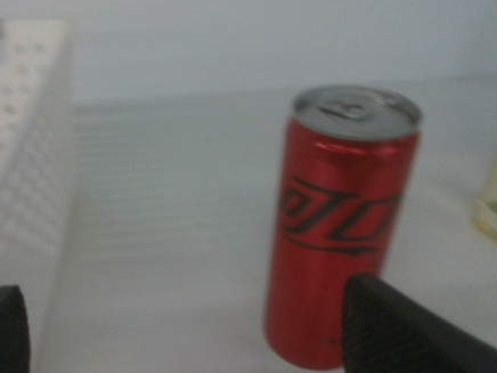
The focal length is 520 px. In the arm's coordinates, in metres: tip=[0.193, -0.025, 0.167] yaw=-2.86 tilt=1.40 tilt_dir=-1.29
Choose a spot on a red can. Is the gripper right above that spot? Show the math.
Red can: at (341, 225)
Going straight down, the gripper lands: below the image
Offset right in the image ≈ 0.069 m
Offset up in the image ≈ 0.099 m
Image right, in the arm's axes = (cos(yaw), sin(yaw)) = (cos(-2.86), sin(-2.86)) = (-0.961, -0.278)
Image up, in the arm's axes = (-sin(yaw), cos(yaw)) = (0.278, -0.961)
Move = offset right × image right + offset up × image up = 0.069 × (-0.961, -0.278) + 0.099 × (0.278, -0.961) = (-0.039, -0.114) m
Target = tip + move = (0.193, -0.025) + (-0.039, -0.114) = (0.154, -0.139) m
Length of the move = √((-0.039)² + (-0.114)²) = 0.120 m
Lined up (within 0.02 m)? 0.120 ≥ 0.02, so no
